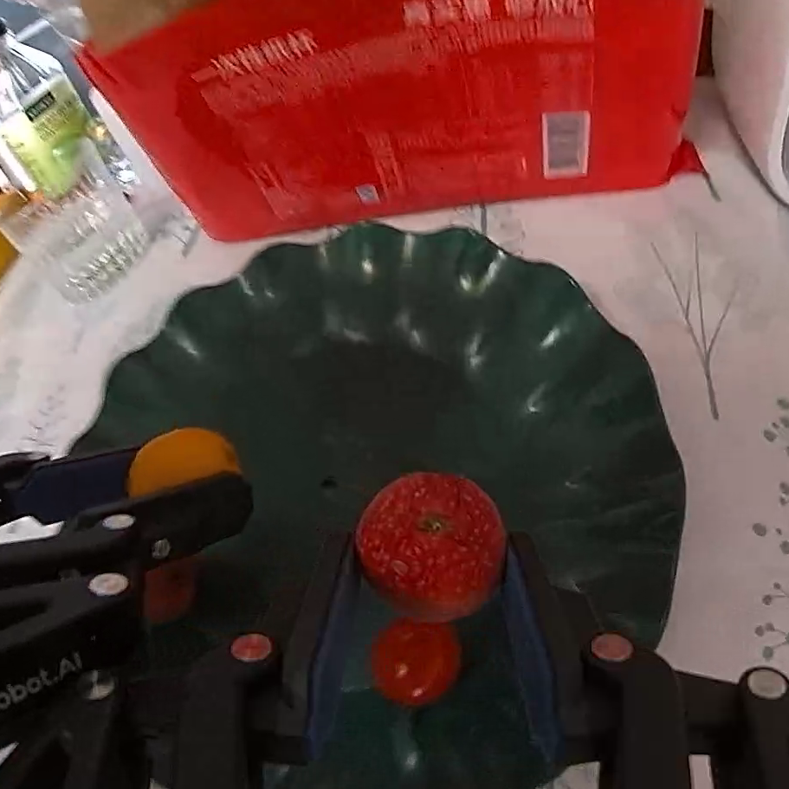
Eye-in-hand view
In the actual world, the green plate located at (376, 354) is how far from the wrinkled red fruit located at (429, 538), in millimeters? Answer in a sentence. The 3D distance between the green plate located at (376, 354) and the wrinkled red fruit located at (429, 538) comes to 121 mm.
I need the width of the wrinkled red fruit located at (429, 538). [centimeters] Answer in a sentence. The wrinkled red fruit located at (429, 538) has a width of 3.3 cm.
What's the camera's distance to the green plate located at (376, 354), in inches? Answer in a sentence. The green plate located at (376, 354) sits 8.5 in from the camera.
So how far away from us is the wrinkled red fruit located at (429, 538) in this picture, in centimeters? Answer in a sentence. In camera coordinates, the wrinkled red fruit located at (429, 538) has a depth of 10.6 cm.
